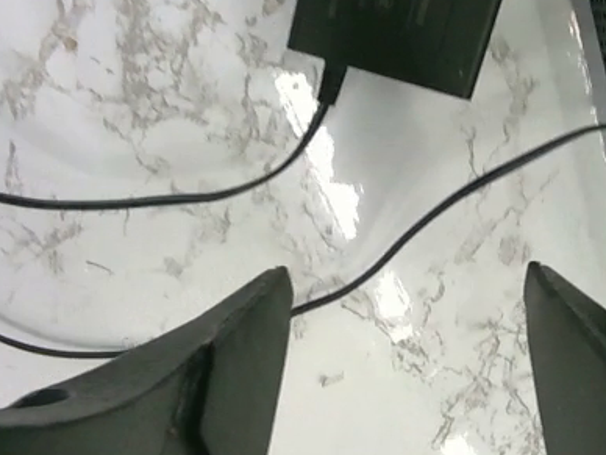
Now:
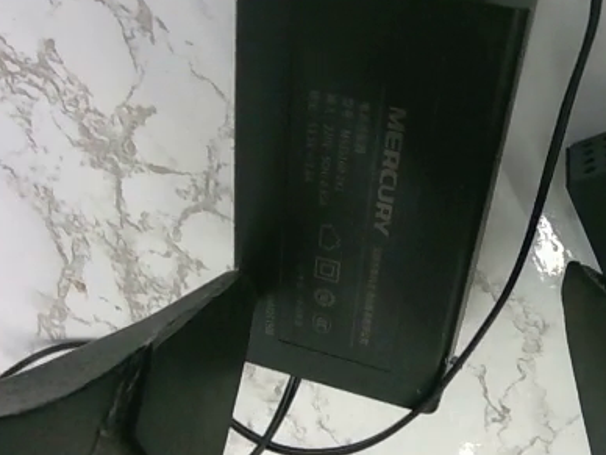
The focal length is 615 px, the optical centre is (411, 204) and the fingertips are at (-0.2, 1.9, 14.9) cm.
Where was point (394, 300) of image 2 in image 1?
out of view
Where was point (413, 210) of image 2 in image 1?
out of view
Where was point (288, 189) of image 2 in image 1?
out of view
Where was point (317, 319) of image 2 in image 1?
out of view
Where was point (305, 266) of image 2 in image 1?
out of view
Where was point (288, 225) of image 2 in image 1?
out of view
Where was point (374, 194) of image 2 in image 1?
out of view
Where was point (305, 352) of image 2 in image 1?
[360, 38]
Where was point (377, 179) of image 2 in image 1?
out of view
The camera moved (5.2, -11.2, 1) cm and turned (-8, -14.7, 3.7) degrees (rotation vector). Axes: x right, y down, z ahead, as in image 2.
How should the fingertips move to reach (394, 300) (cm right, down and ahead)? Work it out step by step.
Match in image 1: out of view, so can't triangulate
Estimated depth ≈ 14.4 cm
Right of the camera = (x − centre x) × depth ÷ focal length = (394 − 411) × 14.4 ÷ 615 = -0.4 cm
Down from the camera = (y − centre y) × depth ÷ focal length = (300 − 204) × 14.4 ÷ 615 = 2.2 cm
Offset = (right, down, depth) − fingertips = (-0.4, 2.2, 14.4) − (-0.2, 1.9, 14.9) = (-0.2, 0.3, -0.5) cm
Would the fingertips close on that exact spot? yes
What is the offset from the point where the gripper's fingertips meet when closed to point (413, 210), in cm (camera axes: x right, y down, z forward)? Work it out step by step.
Match in image 1: out of view, so can't triangulate
Estimated depth ≈ 13.2 cm
Right of the camera = (x − centre x) × depth ÷ focal length = (413 − 411) × 13.2 ÷ 615 = 0.0 cm
Down from the camera = (y − centre y) × depth ÷ focal length = (210 − 204) × 13.2 ÷ 615 = 0.1 cm
Offset = (right, down, depth) − fingertips = (0.0, 0.1, 13.2) − (-0.2, 1.9, 14.9) = (0.2, -1.8, -1.7) cm
Would the fingertips close on that exact spot? no
